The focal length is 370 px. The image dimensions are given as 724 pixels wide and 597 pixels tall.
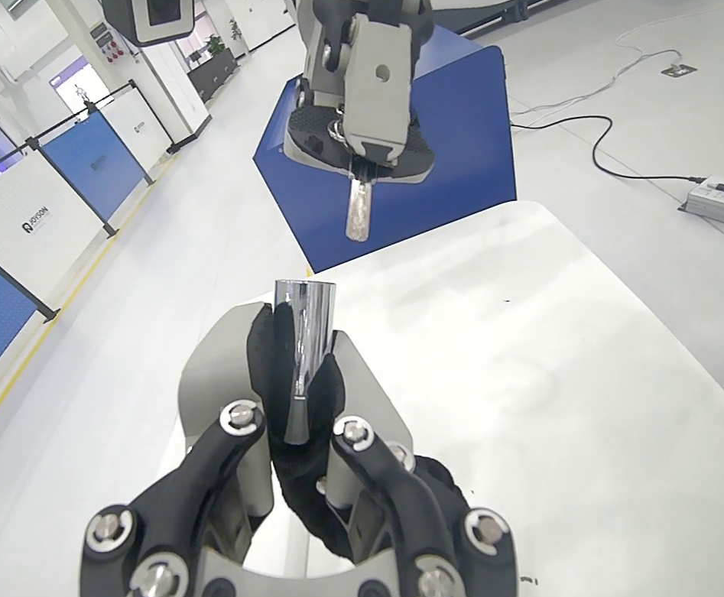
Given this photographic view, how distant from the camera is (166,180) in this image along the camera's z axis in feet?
15.671

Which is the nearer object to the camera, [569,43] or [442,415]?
[442,415]

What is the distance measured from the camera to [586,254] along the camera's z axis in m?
0.514

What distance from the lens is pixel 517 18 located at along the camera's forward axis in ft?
11.826

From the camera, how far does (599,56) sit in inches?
100.37

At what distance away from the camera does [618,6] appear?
3115mm

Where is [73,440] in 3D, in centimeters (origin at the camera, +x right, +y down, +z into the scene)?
(-140.6, 68.7, 150.9)

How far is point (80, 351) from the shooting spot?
2.140 meters

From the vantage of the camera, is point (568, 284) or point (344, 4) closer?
point (344, 4)

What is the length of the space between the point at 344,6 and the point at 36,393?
9.303 feet

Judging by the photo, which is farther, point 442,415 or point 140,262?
point 140,262

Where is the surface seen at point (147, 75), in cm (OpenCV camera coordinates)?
(-315.6, -335.0, 520.9)

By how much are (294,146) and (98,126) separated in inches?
217.61

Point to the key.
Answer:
(359, 206)

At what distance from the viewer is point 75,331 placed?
239.6cm

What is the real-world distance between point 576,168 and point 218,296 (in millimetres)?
1837

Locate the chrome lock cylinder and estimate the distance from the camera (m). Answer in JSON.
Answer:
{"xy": [306, 321], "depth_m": 0.109}

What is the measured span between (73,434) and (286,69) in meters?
5.887

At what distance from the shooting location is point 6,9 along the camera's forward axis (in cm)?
447.0
